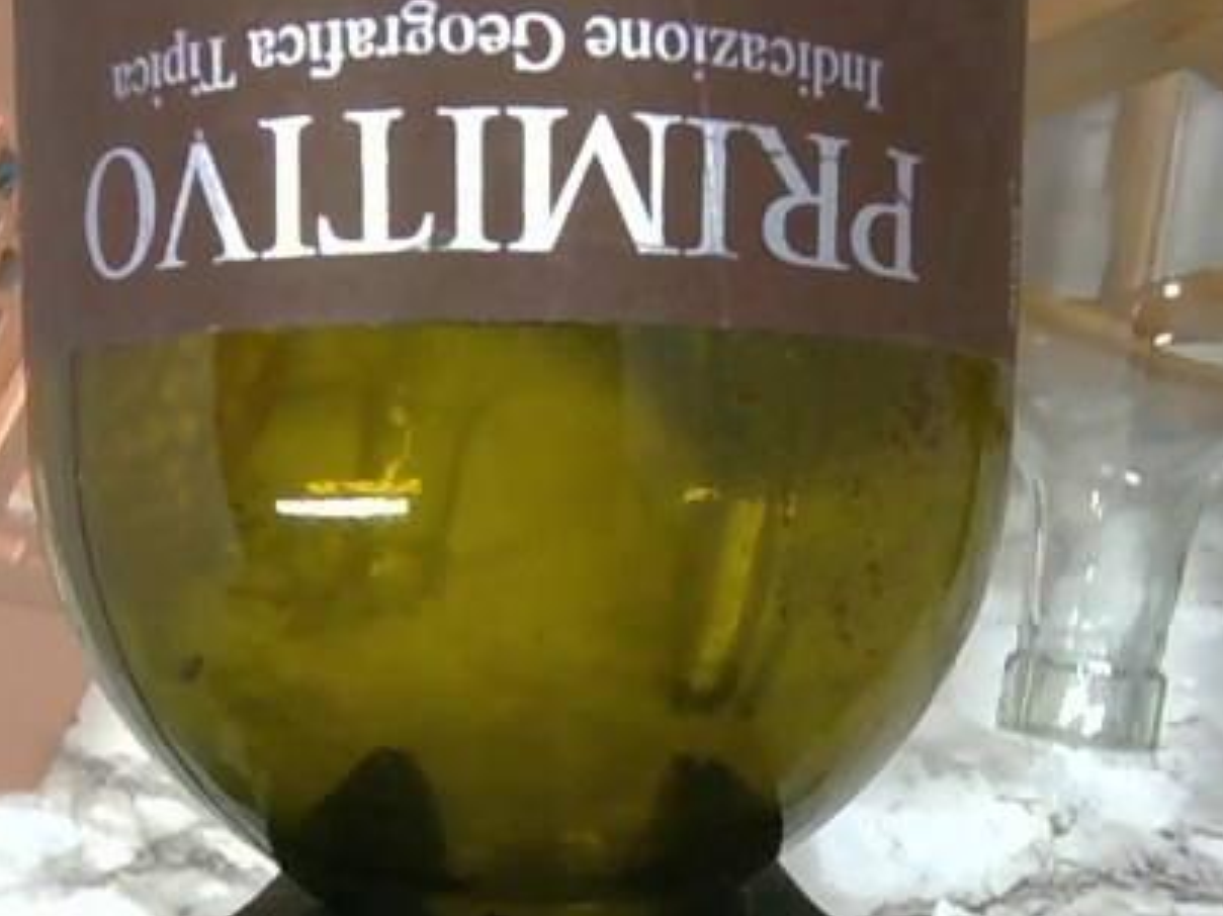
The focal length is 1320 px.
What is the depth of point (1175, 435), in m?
0.25
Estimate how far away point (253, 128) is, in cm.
8.3
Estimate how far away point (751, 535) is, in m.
0.09
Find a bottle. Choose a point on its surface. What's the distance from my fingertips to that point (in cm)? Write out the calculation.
Where the fingertips would meet: at (552, 825), depth: about 14.9 cm
Bottle: at (514, 207), depth: about 8.2 cm
Forward = object depth - fingertip depth = 8.2 - 14.9 = -6.7 cm
Right of the fingertips: about 0.0 cm
Down from the fingertips: about -4.7 cm
Straight-line distance = sqrt(forward^2 + right^2 + down^2) = sqrt((-6.7)^2 + 0.0^2 + (-4.7)^2) = 8.2 cm
